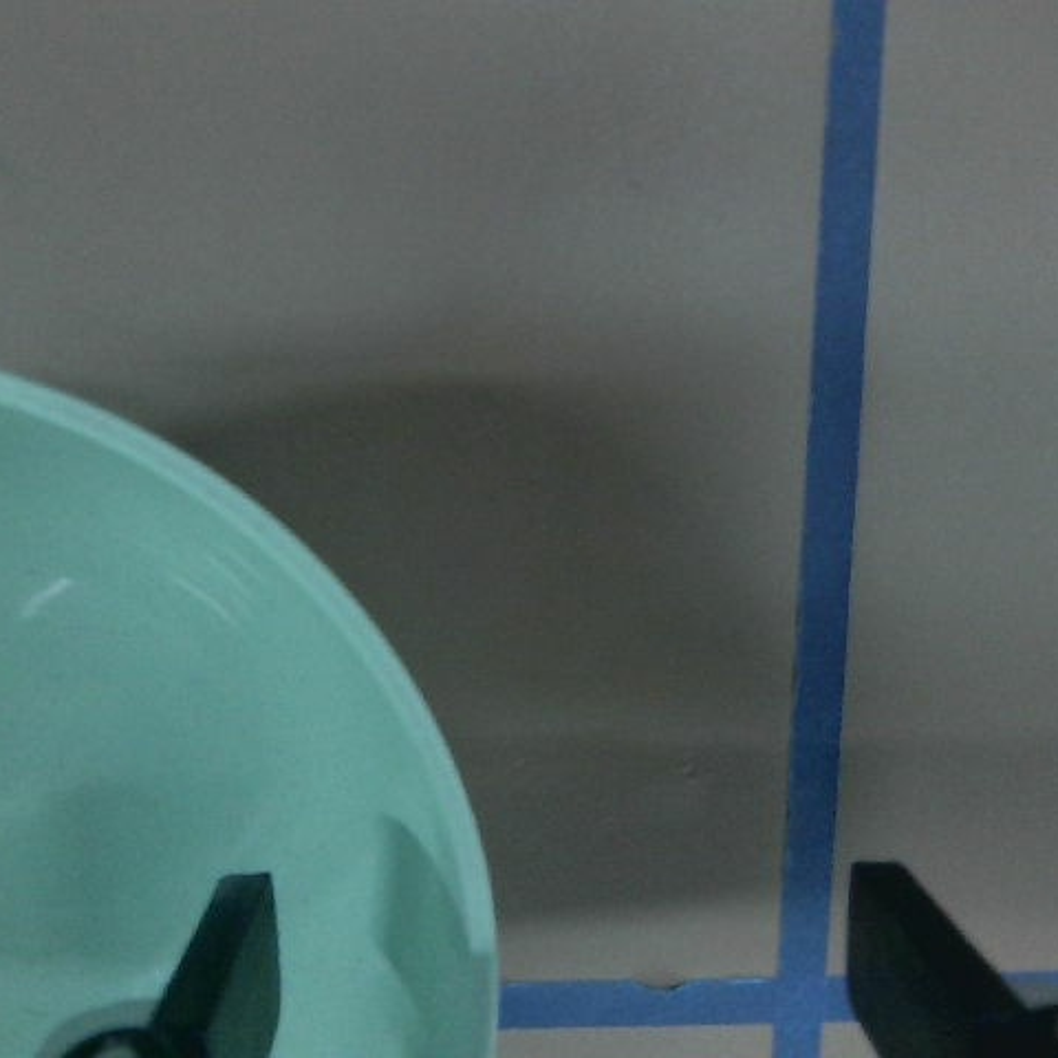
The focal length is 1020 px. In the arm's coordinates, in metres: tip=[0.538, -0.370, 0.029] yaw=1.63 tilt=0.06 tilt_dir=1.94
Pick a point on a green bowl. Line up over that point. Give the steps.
Green bowl: at (71, 693)
Spot straight below the gripper: (536, 828)
Error right in the picture ≈ -0.080 m
Error up in the picture ≈ 0.030 m
Picture right, in the arm's axes = (cos(yaw), sin(yaw)) = (cos(1.63), sin(1.63)) = (-0.059, 0.998)
Picture up, in the arm's axes = (-sin(yaw), cos(yaw)) = (-0.998, -0.059)
Move = error right × picture right + error up × picture up = -0.080 × (-0.059, 0.998) + 0.030 × (-0.998, -0.059) = (-0.025, -0.082) m
New position = tip + move = (0.538, -0.370) + (-0.025, -0.082) = (0.513, -0.452) m
Distance to move = √((-0.025)² + (-0.082)²) = 0.086 m
Already lined up (within 0.02 m)? 0.086 ≥ 0.02, so no
